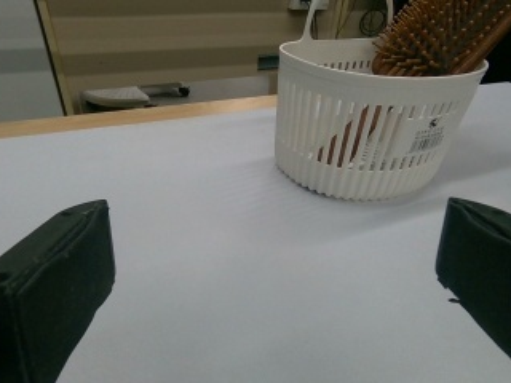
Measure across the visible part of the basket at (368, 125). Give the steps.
Real span ≈ 13.7 cm
Edges: (278, 91), (450, 141)
Span in pixels = √((450 - 278)² + (141 - 91)²) = 179 px
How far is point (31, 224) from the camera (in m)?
0.24
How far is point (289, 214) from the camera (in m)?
0.26
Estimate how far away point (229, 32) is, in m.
1.40
